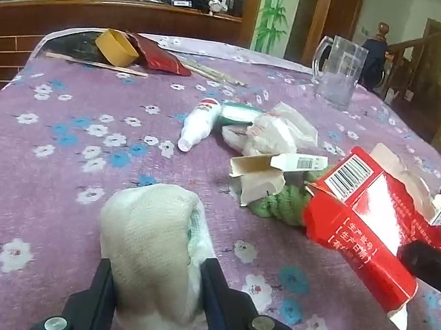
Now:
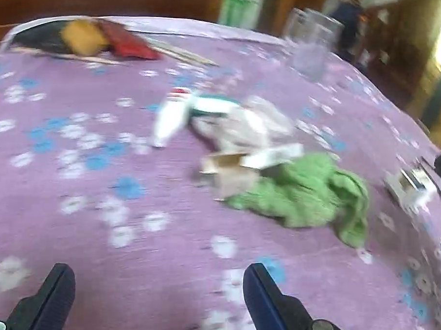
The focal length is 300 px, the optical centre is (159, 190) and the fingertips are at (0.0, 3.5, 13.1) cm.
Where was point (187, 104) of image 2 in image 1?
[215, 113]
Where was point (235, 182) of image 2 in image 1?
[260, 186]
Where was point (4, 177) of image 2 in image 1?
[22, 164]
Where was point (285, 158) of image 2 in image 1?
[311, 167]
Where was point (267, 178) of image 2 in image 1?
[293, 186]
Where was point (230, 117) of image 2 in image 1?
[258, 123]
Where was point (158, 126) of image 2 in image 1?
[184, 131]
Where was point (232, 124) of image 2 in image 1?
[259, 131]
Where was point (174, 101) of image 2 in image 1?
[201, 109]
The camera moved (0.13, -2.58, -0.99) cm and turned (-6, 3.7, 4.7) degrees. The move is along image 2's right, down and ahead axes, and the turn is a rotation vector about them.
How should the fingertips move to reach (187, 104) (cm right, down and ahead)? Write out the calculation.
Match in image 1: (215, 113)
Lens distortion: small
Without the rotation = (215, 113) rotated by (6, -3.7, -4.7) degrees = (189, 76)
Shift in y = 76 − 104 = -28 px
Pixels from centre = 76 − 190 = -114 px
Depth = (focal length × move down − pixels from centre × move ahead) / shift = (300 × (-2.58) − (-114) × (-0.99)) / (-28) = (-774 − 112.86) / (-28) = -886.86 / (-28) = 31.7 cm
Right of the camera ≈ 3.1 cm
Down from the camera ≈ -9.4 cm
Offset = (right, down, depth) − fingertips = (3.1, -9.4, 31.7) − (0.0, 3.5, 13.1) = (3.1, -12.9, 18.6) cm
Would the fingertips close on that exact spot? no
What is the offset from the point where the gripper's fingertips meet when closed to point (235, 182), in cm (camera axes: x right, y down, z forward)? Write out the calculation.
Match in image 1: (260, 186)
Lens distortion: small
Without the rotation = (260, 186) rotated by (6, -3.7, -4.7) degrees = (238, 147)
Shift in y = 147 − 182 = -35 px
Pixels from centre = 147 − 190 = -43 px
Depth = (focal length × move down − pixels from centre × move ahead) / shift = (300 × (-2.58) − (-43) × (-0.99)) / (-35) = (-774 − 42.57) / (-35) = -816.57 / (-35) = 23.3 cm
Right of the camera = (x − centre x) × depth / focal length = (235 − 159) × 23.3 / 300 = 5.9 cm
Down from the camera = (y − centre y) × depth / focal length = (182 − 190) × 23.3 / 300 = -0.6 cm
Offset = (right, down, depth) − fingertips = (5.9, -0.6, 23.3) − (0.0, 3.5, 13.1) = (5.9, -4.1, 10.2) cm
Would the fingertips close on that exact spot? no
